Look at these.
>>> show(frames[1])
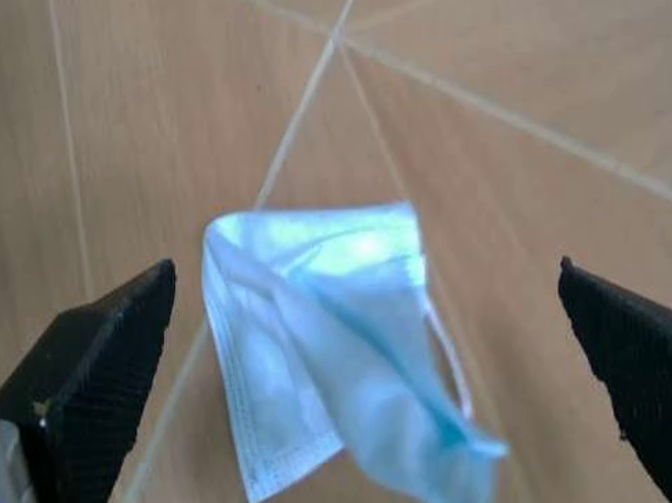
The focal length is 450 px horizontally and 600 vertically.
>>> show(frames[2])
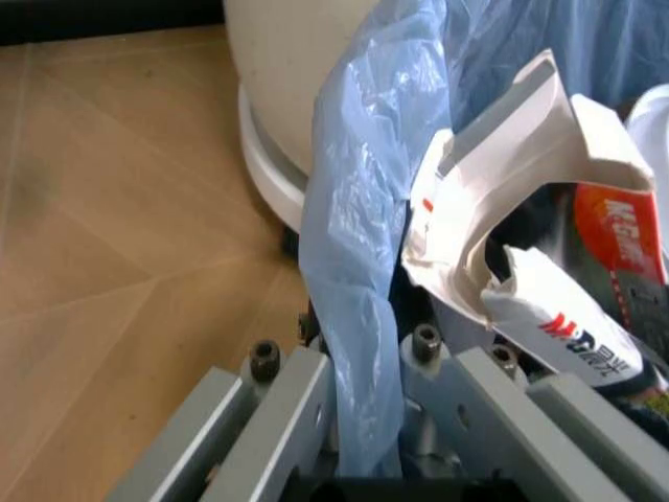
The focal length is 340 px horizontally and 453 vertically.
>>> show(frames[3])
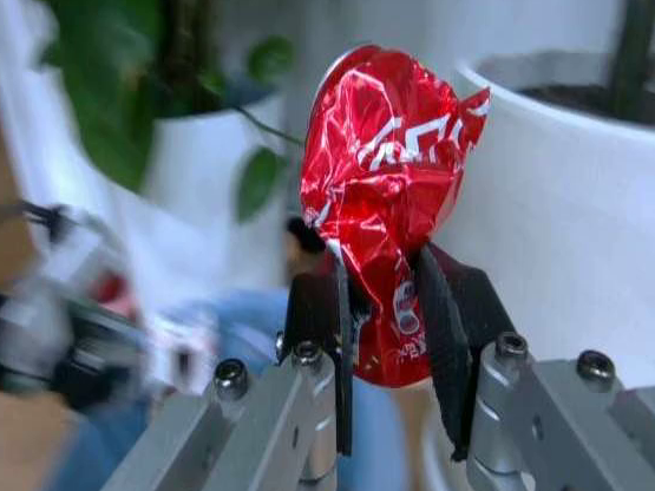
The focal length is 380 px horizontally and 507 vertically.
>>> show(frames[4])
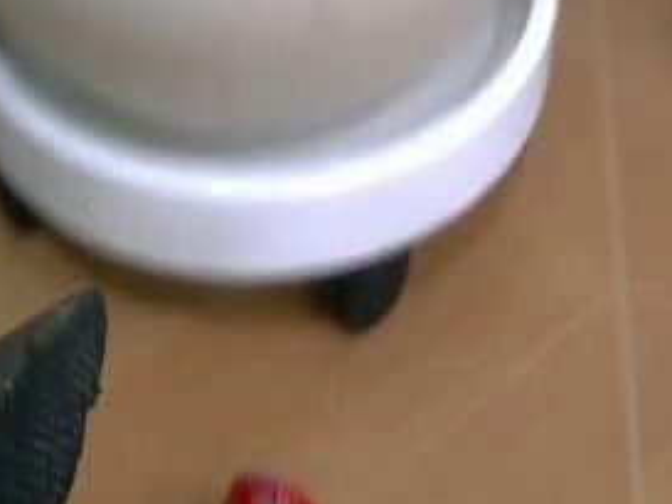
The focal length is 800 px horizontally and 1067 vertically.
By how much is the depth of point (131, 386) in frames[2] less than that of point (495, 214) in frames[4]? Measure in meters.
0.142 m
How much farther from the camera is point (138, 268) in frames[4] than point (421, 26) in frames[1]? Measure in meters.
0.248 m
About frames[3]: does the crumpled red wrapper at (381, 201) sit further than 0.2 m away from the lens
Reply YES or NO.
NO
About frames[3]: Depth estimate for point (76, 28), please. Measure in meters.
About 0.504 m
